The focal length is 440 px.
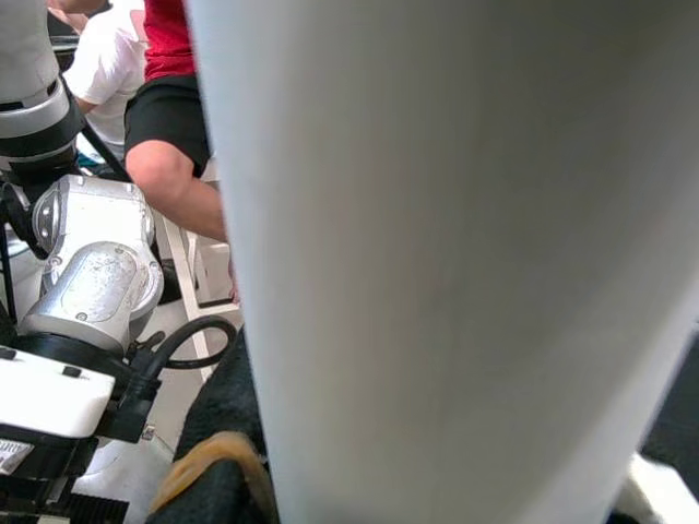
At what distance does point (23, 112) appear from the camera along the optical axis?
0.287 meters

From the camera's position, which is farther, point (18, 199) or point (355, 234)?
point (18, 199)

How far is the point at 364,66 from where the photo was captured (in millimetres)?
38

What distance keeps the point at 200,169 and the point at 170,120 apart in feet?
0.373

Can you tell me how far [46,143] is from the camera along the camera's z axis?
30.3 cm

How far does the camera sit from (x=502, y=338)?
46mm

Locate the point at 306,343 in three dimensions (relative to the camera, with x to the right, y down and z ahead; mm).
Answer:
(-5, 11, 52)

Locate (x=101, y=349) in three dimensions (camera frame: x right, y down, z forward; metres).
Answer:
(-0.122, 0.047, 0.214)

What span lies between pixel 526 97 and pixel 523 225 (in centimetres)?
1.1

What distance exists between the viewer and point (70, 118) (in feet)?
1.028

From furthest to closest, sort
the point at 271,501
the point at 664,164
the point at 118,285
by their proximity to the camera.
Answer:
the point at 118,285
the point at 271,501
the point at 664,164

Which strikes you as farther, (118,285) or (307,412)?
(118,285)

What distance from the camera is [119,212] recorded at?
0.955 feet

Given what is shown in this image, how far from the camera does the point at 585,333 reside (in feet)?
0.151

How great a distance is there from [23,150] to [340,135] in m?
0.343

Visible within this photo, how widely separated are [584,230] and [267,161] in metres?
0.032

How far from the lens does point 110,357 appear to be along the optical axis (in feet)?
0.705

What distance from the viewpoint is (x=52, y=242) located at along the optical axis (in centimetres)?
26.8

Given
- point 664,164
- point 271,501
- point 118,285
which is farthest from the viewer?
point 118,285

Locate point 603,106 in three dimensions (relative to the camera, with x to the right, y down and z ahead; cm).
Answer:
(2.1, -1.2, 3.6)

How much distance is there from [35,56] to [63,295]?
0.168 m

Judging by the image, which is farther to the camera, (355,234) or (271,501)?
(271,501)
